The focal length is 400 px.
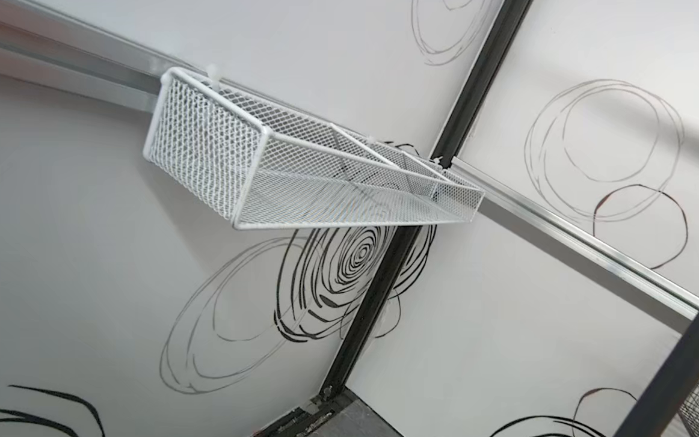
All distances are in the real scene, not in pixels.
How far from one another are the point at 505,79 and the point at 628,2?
0.188 meters

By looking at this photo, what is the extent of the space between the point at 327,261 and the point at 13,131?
13.76 inches

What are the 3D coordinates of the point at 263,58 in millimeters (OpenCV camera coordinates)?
(-60, -111, 323)

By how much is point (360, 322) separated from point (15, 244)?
0.515 m

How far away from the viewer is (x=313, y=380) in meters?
0.699

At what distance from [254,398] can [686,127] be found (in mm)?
678

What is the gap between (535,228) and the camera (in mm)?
587

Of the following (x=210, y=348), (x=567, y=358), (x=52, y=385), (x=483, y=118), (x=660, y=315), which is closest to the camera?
(x=52, y=385)

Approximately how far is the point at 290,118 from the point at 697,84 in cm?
53.0

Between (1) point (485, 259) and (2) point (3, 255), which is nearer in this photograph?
(2) point (3, 255)

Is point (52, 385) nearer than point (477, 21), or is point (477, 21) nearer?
point (52, 385)

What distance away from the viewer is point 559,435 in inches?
22.31

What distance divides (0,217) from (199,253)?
138 millimetres

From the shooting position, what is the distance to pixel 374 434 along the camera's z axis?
2.091ft

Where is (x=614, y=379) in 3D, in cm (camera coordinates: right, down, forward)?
(39.1, 22.3, 52.5)

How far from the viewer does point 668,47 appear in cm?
48.8

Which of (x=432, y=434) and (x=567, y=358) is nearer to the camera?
(x=567, y=358)

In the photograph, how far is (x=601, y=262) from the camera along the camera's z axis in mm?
515

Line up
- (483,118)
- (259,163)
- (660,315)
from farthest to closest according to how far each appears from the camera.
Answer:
(483,118) → (660,315) → (259,163)

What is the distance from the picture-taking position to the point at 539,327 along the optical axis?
58.4cm

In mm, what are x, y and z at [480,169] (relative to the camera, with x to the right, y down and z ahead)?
(218, -75, 638)

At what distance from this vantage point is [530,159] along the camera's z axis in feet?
1.946

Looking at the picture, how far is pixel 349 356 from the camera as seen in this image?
2.353ft
